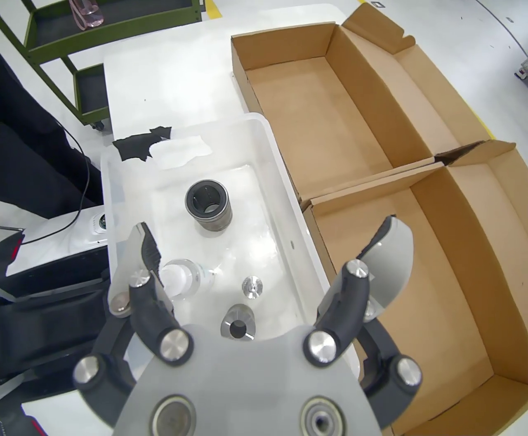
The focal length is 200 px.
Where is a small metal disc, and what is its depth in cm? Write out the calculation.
Location: (252, 287)
Edge pixels: (252, 276), (252, 299)
Apparent span = 299 − 276 = 23 px
True span ≈ 3.0 cm
Depth = focal length × true span / apparent span = 200 × 3.0 / 23 = 26.1 cm
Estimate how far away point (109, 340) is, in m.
0.073
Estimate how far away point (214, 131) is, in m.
0.238
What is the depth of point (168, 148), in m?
0.241
